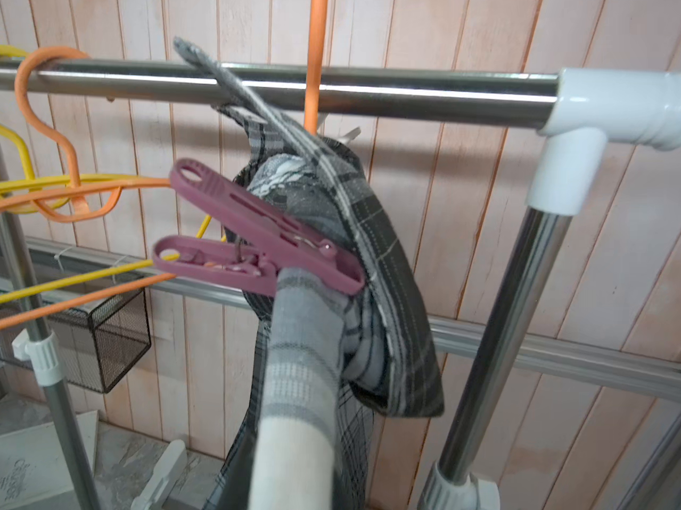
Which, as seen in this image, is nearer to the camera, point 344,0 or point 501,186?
point 344,0

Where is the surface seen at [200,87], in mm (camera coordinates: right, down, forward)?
(-82, -91, 195)

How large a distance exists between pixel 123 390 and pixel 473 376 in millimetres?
753

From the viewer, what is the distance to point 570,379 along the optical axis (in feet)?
1.67

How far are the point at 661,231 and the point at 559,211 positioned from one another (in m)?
0.33

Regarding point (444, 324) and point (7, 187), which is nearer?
point (7, 187)

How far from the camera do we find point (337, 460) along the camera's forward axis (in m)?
0.11

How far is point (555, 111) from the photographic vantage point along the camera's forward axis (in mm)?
174

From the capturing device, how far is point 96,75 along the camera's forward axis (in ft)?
0.67

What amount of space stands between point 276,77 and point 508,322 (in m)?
0.18

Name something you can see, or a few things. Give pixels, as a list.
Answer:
- mauve clothespin (260, 241)

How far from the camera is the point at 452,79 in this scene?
0.18 meters

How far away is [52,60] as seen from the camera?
20.9cm

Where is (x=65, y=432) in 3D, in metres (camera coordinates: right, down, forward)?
(-0.314, 0.190, 0.368)

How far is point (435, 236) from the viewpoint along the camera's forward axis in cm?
47.8

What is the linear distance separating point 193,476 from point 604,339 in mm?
684

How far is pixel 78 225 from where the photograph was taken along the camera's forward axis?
0.57 metres

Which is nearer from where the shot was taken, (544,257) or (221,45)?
(544,257)
